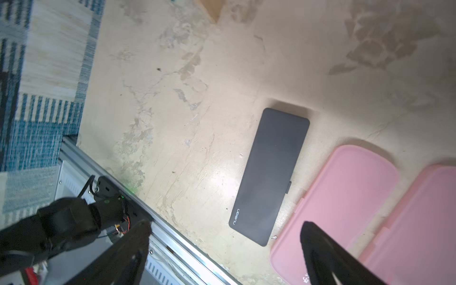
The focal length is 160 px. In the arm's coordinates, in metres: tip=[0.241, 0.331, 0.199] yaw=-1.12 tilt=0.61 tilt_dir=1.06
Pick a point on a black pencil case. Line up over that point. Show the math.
Black pencil case: at (270, 172)
Where the gripper would land: (267, 178)
Offset right in the picture ~ 0.005 m
Offset up in the picture ~ 0.010 m
Picture right, in the arm's axes = (cos(yaw), sin(yaw)) = (cos(-1.12), sin(-1.12)) = (0.436, -0.900)
Picture up, in the arm's axes = (-sin(yaw), cos(yaw)) = (0.900, 0.436)
Move = offset right * picture right + offset up * picture up = 0.005 * (0.436, -0.900) + 0.010 * (0.900, 0.436) = (0.011, 0.000) m
Goal = tip + move = (0.241, 0.331) + (0.011, 0.000) = (0.252, 0.331) m
Length of the move = sqrt(0.011**2 + 0.000**2) = 0.011 m
Lined up before the move (within 0.02 m)? 0.011 < 0.02, so yes
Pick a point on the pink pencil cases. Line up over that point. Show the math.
Pink pencil cases: at (340, 197)
Where the gripper would land: (267, 178)
Offset right in the picture ~ 0.102 m
Offset up in the picture ~ -0.022 m
Picture right, in the arm's axes = (cos(yaw), sin(yaw)) = (cos(-1.12), sin(-1.12)) = (0.436, -0.900)
Picture up, in the arm's axes = (-sin(yaw), cos(yaw)) = (0.900, 0.436)
Move = offset right * picture right + offset up * picture up = 0.102 * (0.436, -0.900) + (-0.022) * (0.900, 0.436) = (0.025, -0.101) m
Goal = tip + move = (0.241, 0.331) + (0.025, -0.101) = (0.266, 0.230) m
Length of the move = sqrt(0.025**2 + (-0.101)**2) = 0.104 m
Lined up before the move (within 0.02 m)? 0.104 >= 0.02, so no
